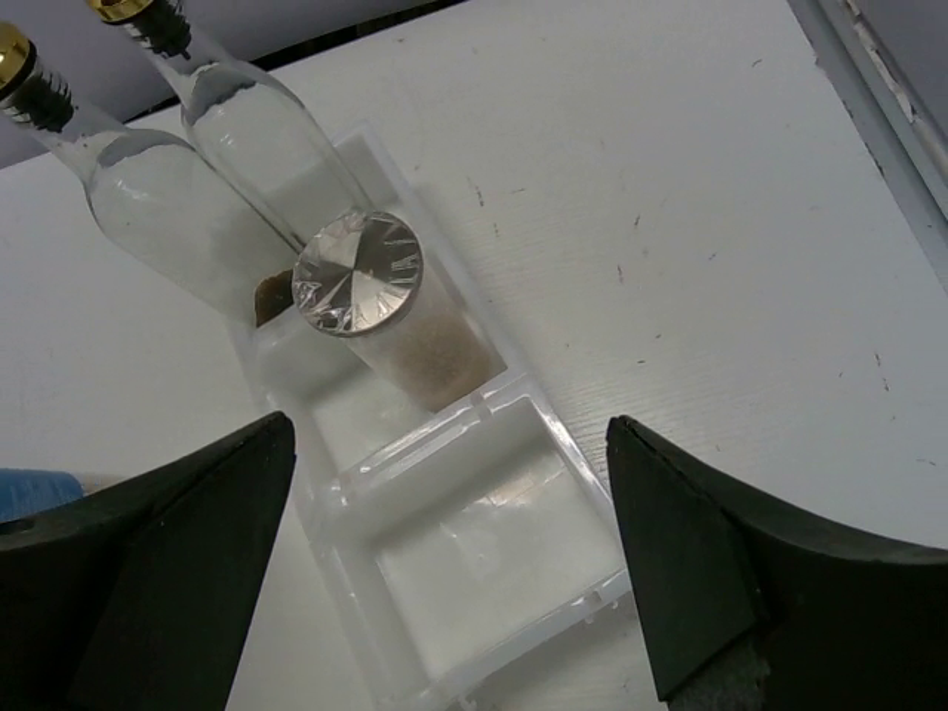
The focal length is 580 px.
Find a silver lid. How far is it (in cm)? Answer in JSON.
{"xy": [357, 273], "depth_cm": 28.5}
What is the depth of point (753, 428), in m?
0.360
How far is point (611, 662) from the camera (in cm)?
33.5
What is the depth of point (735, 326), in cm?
38.5
